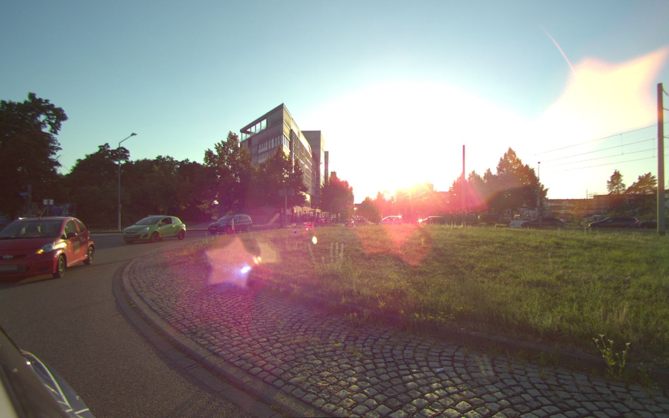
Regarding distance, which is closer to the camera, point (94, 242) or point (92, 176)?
point (94, 242)

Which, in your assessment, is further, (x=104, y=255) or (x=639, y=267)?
(x=104, y=255)

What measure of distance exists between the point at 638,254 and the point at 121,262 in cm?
1465

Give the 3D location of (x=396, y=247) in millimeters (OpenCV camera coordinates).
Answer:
(2160, 1244, 11198)

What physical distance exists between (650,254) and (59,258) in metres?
14.3

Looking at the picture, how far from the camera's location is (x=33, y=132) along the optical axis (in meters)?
42.1

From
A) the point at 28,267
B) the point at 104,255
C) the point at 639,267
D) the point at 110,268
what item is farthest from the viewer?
the point at 104,255

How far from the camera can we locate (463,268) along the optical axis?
7272 millimetres

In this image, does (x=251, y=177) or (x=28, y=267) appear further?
(x=251, y=177)

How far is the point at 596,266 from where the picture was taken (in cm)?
716

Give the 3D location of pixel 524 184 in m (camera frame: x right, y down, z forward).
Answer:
(36.29, -4.31, 64.45)

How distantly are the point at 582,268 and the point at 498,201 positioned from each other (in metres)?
70.5

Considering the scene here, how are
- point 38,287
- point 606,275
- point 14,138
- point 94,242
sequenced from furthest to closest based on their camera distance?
point 14,138 → point 94,242 → point 38,287 → point 606,275

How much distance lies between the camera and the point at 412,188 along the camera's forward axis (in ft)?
186

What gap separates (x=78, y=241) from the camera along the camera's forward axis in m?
9.58

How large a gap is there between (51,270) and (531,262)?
11.4 m

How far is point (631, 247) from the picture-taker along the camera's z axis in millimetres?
10071

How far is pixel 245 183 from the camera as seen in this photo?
149 feet

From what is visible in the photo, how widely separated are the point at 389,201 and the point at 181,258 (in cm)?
7055

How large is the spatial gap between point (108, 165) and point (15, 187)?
23568 mm

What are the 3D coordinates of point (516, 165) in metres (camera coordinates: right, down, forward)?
(36.79, -8.05, 68.20)

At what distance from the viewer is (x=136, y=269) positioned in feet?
30.1

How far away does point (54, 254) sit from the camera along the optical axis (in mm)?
8343
